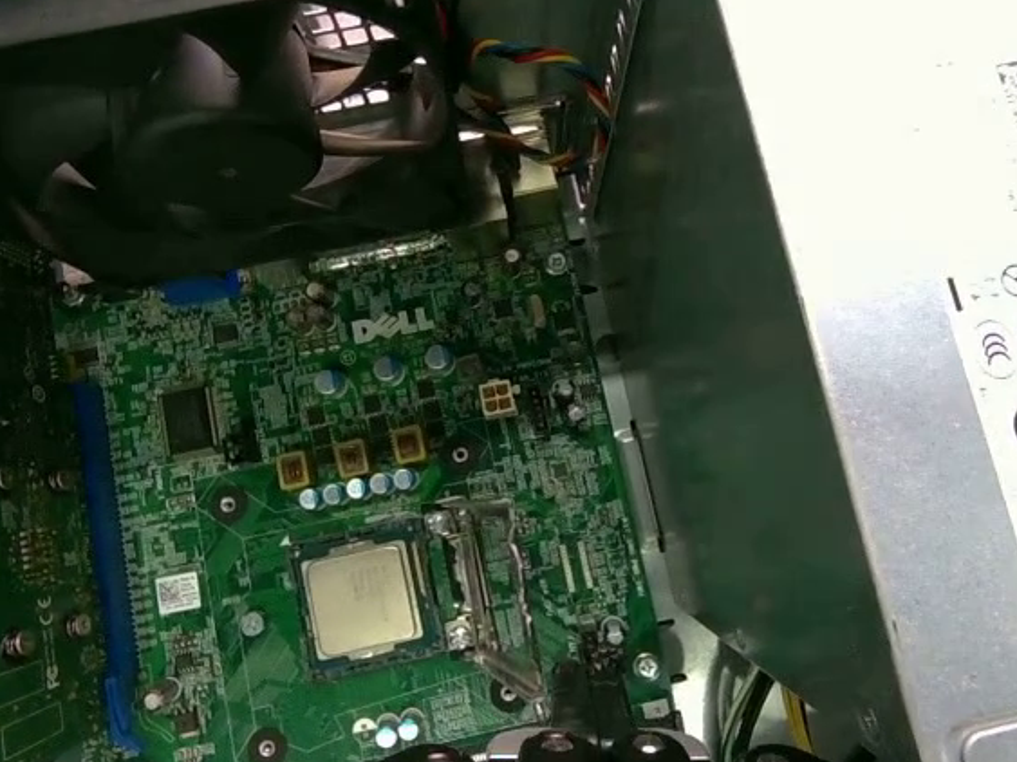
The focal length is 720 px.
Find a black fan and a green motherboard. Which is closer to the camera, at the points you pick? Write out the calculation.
Black fan: pixel (165, 150), depth ≈ 12.9 cm
Green motherboard: pixel (365, 510), depth ≈ 22.6 cm
Compare the depths: 12.9 < 22.6
Closer to the camera: black fan
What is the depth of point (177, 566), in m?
0.223
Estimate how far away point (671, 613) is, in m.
0.234
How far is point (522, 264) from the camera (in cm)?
24.0
